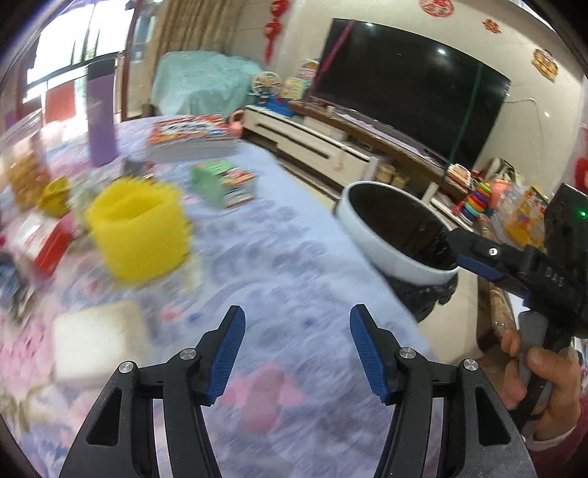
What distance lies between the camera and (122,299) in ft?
0.428

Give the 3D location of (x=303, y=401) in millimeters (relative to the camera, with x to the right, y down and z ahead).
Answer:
(4, 81, 109)

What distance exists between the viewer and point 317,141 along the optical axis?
135.4cm

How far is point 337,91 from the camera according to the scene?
1.281 m

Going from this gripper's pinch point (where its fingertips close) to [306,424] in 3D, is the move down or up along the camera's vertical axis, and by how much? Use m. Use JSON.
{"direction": "down", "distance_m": 0.056}

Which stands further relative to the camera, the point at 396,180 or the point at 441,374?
the point at 396,180

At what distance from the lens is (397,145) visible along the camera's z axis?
1.116 metres

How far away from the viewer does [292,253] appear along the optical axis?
0.201 meters

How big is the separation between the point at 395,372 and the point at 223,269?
14.3 centimetres

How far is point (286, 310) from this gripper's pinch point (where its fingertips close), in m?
0.025

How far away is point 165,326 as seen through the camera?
126mm

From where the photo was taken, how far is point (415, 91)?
39.17 inches

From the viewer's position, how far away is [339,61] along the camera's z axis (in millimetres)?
1147

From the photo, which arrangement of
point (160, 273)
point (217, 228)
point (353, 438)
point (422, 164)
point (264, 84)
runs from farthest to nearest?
point (264, 84), point (422, 164), point (217, 228), point (160, 273), point (353, 438)

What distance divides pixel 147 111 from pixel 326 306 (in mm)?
2558

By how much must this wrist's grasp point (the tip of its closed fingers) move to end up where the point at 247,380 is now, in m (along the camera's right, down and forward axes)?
(-0.027, 0.036, -0.017)

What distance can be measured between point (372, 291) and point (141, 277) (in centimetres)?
18.1

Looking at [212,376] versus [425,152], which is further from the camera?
[425,152]

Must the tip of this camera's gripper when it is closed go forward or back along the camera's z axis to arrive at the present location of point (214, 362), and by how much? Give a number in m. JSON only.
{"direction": "back", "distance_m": 0.058}

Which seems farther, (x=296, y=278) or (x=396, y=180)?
(x=396, y=180)

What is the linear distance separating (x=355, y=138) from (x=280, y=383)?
1.475 m

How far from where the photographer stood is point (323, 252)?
0.686 ft

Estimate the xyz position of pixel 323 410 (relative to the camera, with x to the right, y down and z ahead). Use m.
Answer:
(0.015, 0.086, 0.106)

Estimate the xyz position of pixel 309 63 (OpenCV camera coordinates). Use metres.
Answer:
(0.106, -1.499, 1.370)

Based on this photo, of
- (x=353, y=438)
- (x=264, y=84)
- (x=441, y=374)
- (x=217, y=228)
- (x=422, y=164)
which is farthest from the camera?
(x=264, y=84)

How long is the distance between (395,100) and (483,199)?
0.779 meters

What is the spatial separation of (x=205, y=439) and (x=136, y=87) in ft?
9.154
